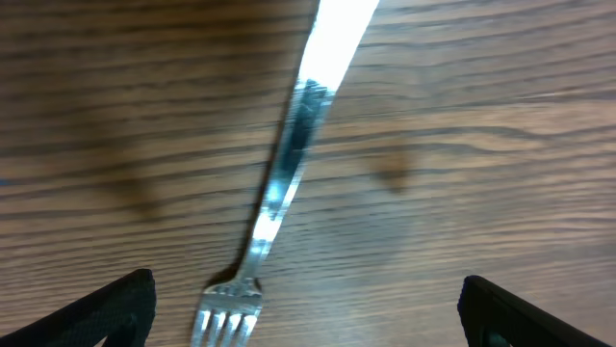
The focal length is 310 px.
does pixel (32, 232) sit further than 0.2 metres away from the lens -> no
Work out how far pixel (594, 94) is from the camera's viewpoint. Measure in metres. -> 0.097 metres
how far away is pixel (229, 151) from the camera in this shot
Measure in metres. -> 0.096 metres
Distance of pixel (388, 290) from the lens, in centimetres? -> 13.7 centimetres
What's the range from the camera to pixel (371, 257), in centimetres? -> 12.6 centimetres
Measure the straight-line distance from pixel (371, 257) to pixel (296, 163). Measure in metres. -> 0.053 metres
